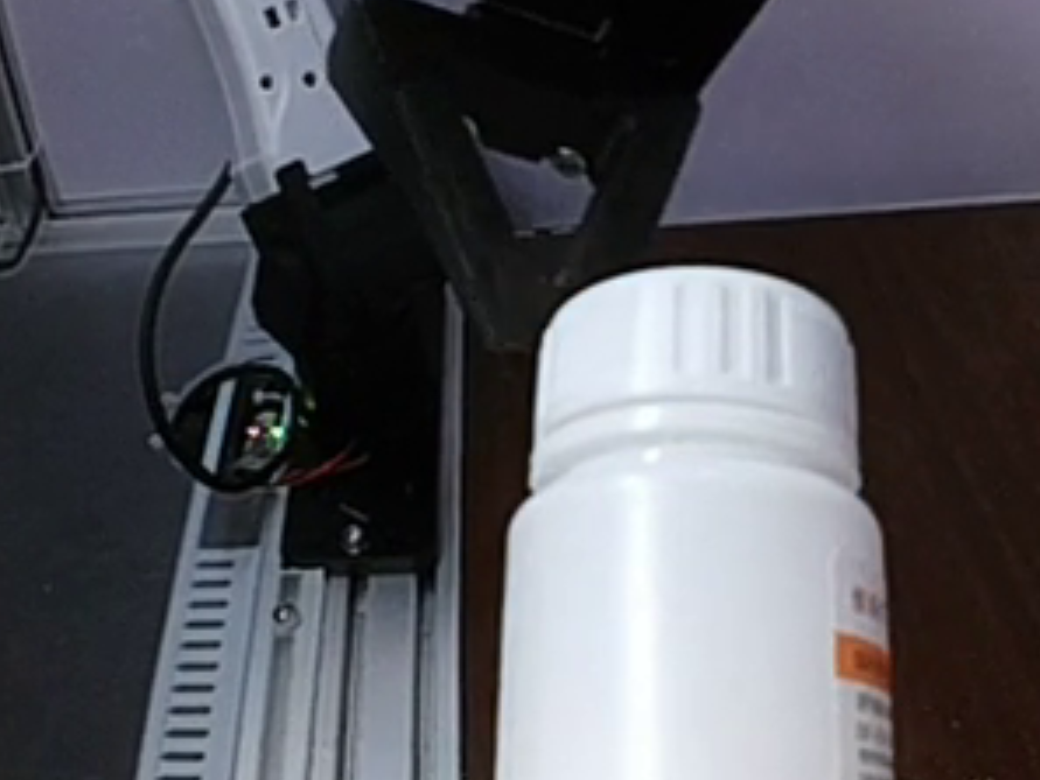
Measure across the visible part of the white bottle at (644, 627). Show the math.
Actual size ≈ 2.9 cm
Opposite edges: (505, 627), (884, 627)
Size in the image = 884 - 505 = 379 px
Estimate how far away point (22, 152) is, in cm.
67.7
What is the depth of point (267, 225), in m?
0.461
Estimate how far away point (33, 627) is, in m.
0.446
